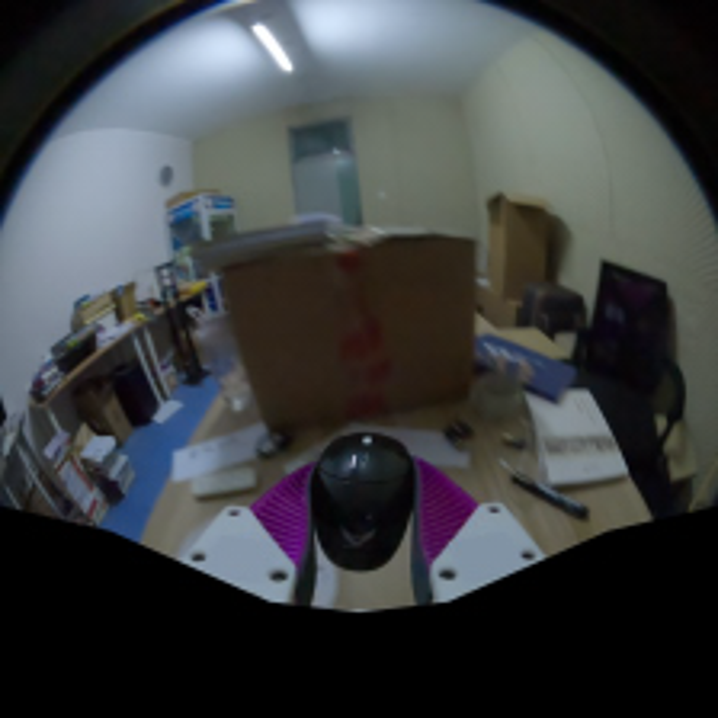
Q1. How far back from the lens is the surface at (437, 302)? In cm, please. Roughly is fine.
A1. 44

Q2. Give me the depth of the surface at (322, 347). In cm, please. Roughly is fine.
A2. 45

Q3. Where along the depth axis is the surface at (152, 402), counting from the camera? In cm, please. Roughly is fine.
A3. 185

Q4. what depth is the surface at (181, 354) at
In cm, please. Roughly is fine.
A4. 232

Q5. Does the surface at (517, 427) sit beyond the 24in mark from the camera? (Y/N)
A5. N.

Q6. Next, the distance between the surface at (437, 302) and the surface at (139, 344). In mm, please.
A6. 2563

